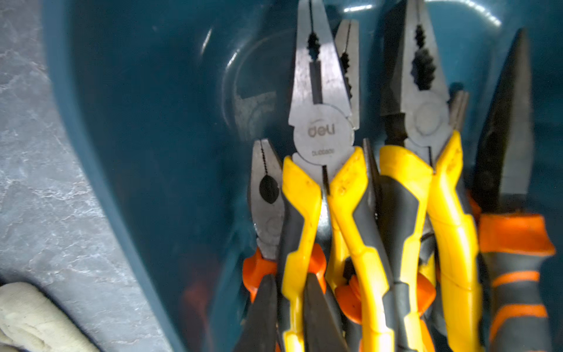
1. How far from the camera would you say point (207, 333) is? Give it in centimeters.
About 8.6cm.
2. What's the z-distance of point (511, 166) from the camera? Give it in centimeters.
I'd estimate 8.1cm.
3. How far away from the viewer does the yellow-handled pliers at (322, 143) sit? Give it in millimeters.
The camera is 75mm from the yellow-handled pliers at (322, 143).
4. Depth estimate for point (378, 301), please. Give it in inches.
Point (378, 301) sits about 3.1in away.
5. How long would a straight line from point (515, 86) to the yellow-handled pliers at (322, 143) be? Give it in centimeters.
Close to 8.0cm.
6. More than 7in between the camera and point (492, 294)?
no
